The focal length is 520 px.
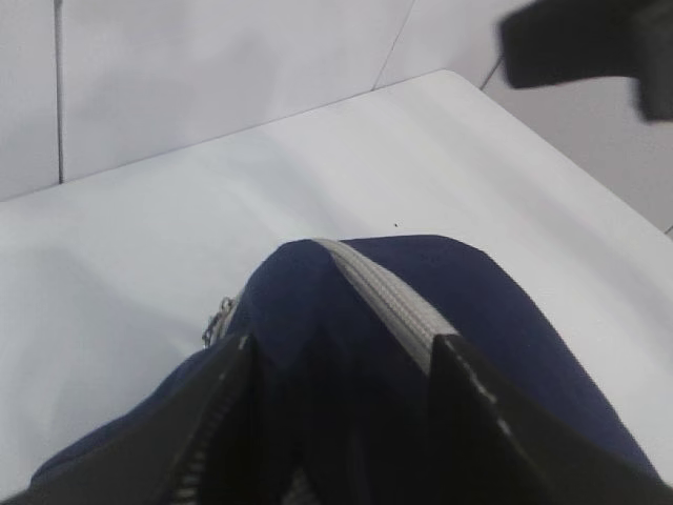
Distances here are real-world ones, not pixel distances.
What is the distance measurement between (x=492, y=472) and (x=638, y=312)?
1.954ft

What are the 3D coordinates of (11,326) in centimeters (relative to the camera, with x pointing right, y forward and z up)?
(-20.6, 33.0, -5.8)

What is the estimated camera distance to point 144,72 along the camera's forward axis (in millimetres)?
376

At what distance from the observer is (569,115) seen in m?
0.782

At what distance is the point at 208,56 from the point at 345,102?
0.256 metres

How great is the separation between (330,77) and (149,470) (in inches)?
20.90

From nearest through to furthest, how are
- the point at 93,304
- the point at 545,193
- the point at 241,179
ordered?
the point at 93,304, the point at 241,179, the point at 545,193

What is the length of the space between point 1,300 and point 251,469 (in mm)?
303

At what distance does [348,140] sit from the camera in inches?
23.32

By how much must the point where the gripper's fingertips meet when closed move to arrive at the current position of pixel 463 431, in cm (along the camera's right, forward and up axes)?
(2.0, -2.6, 0.0)

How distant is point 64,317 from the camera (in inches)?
13.64

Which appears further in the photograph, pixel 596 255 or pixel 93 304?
pixel 596 255

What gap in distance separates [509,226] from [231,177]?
318mm

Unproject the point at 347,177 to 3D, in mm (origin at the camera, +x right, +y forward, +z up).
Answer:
(12, 548, 62)

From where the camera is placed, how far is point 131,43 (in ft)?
1.145

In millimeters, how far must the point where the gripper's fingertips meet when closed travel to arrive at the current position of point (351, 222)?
387

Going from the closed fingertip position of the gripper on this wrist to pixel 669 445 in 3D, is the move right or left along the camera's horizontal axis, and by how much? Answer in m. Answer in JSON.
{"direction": "right", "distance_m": 0.296}

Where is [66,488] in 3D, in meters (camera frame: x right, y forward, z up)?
(-0.032, 0.063, -0.030)

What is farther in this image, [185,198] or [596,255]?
[596,255]

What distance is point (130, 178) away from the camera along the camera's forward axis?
0.444 metres

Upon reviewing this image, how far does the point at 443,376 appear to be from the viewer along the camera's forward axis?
0.105 meters

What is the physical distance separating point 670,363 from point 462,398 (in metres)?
0.567

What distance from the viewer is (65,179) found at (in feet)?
1.338

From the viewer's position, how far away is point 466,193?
1.990 ft

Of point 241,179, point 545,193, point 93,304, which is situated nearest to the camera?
point 93,304

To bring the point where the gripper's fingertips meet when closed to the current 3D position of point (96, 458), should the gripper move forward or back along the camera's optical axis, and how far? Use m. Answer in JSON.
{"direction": "back", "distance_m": 0.049}

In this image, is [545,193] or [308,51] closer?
[308,51]
